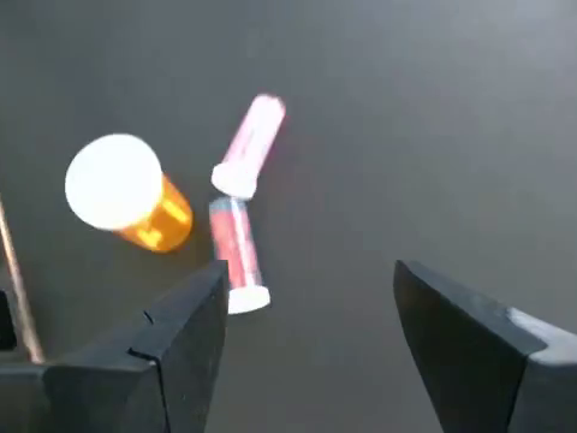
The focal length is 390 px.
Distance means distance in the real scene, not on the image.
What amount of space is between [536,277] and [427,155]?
3.61 inches

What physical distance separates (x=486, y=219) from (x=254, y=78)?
178 mm

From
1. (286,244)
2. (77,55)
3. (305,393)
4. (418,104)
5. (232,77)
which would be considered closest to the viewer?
(305,393)

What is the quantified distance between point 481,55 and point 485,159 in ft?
0.257

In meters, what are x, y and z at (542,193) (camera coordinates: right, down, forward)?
(0.149, -0.014, 0.230)

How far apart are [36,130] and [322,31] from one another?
0.731ft

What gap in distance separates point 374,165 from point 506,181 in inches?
3.08

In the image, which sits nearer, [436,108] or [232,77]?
[436,108]

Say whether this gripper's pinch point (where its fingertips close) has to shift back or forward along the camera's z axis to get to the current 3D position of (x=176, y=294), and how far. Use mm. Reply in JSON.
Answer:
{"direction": "back", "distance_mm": 25}

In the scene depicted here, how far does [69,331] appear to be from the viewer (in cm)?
23.3

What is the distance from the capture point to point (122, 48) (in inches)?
11.87

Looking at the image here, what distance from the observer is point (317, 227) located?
23.8 centimetres

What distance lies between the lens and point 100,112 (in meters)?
0.283

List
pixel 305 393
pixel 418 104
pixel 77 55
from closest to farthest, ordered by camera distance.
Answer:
1. pixel 305 393
2. pixel 418 104
3. pixel 77 55

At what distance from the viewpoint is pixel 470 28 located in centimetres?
27.3

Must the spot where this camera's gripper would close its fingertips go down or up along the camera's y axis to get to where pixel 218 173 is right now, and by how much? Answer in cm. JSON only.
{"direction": "up", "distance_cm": 4.3}

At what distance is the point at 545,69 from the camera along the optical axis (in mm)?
257

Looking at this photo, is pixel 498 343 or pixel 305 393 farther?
pixel 305 393

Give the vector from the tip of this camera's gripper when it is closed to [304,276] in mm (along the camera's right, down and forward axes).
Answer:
(0, 17, 119)

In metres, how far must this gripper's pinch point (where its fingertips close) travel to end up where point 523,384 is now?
0.057

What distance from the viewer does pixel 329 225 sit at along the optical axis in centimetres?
23.7

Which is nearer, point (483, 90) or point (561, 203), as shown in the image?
point (561, 203)

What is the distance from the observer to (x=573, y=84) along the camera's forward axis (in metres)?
0.251

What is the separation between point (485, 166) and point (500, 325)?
0.196 m

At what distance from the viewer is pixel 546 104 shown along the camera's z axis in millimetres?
248

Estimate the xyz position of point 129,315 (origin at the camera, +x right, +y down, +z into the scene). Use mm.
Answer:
(-95, 59, 232)

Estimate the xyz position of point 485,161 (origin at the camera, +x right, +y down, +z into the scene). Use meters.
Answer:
(0.120, -0.033, 0.240)
